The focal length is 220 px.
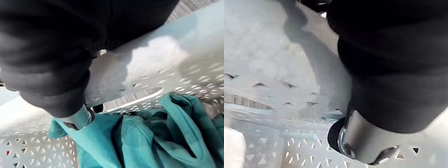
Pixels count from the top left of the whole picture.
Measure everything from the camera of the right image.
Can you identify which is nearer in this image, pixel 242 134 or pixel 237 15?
pixel 237 15

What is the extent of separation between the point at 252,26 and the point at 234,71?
0.021 m

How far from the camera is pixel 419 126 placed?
0.079 m

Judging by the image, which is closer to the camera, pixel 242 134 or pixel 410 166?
pixel 410 166

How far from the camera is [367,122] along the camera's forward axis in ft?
0.261

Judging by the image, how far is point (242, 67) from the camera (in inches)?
2.52

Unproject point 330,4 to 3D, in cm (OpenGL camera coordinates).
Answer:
(-0.2, 2.3, -6.2)

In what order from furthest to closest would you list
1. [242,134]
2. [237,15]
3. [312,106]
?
1. [242,134]
2. [312,106]
3. [237,15]

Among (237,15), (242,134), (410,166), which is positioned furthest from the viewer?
(242,134)

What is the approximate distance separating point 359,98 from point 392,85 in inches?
0.63

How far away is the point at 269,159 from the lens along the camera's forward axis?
0.248 m

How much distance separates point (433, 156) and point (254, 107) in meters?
0.101

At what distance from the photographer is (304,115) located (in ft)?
0.375

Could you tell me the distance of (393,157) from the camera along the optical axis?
5.36 inches

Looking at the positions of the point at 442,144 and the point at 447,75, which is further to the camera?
the point at 442,144

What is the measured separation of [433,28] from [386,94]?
23 mm

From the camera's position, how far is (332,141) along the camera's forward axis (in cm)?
12.0

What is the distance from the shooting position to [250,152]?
0.233m

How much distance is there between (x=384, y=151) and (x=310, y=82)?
4.5cm

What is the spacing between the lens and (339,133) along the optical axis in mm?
109

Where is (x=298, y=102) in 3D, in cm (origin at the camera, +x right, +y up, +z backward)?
(-1.7, -0.9, -9.3)

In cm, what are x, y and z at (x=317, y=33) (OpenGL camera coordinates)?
(-0.6, 1.5, -6.5)

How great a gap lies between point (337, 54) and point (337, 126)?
0.053 m
